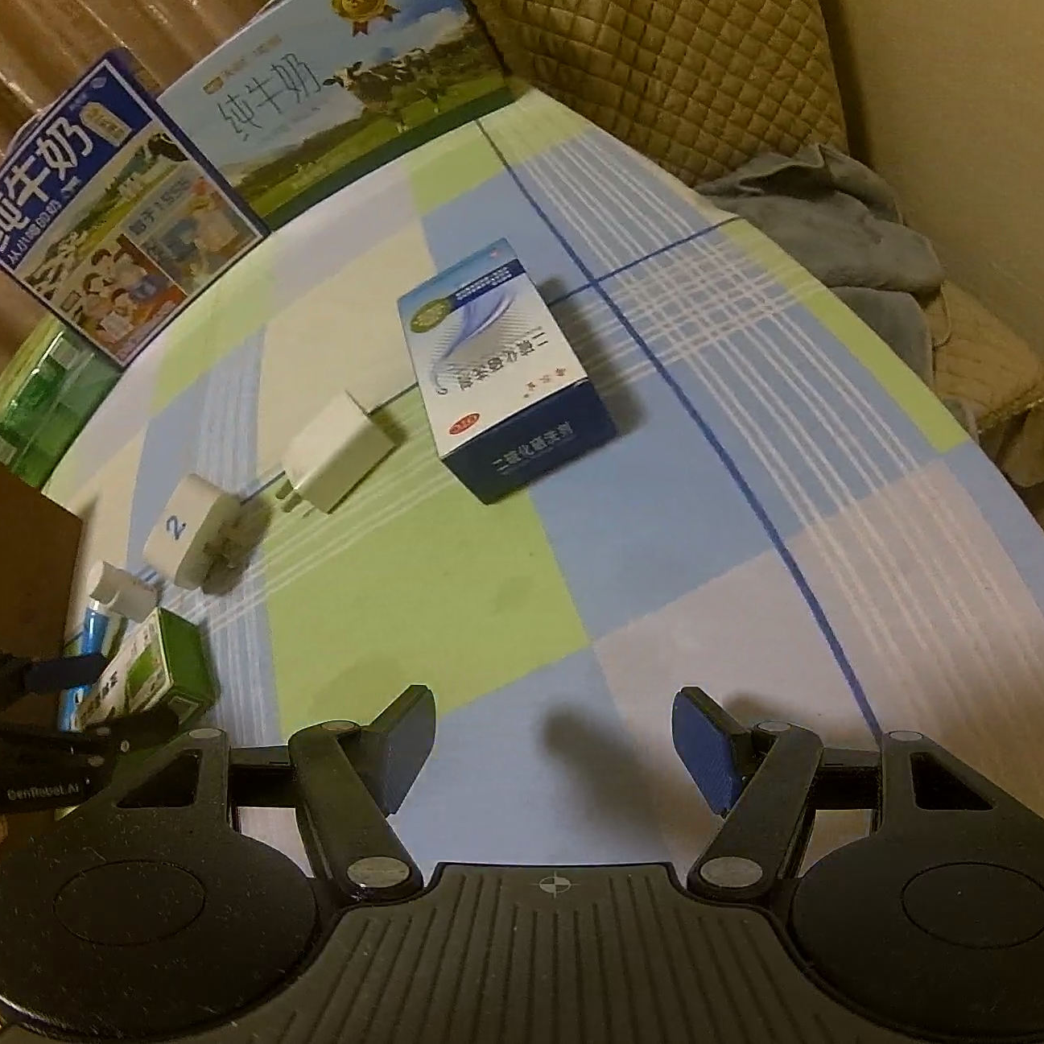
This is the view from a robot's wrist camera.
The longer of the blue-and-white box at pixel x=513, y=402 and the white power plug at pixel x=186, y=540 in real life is the blue-and-white box.
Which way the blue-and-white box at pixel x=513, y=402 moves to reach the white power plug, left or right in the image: left.
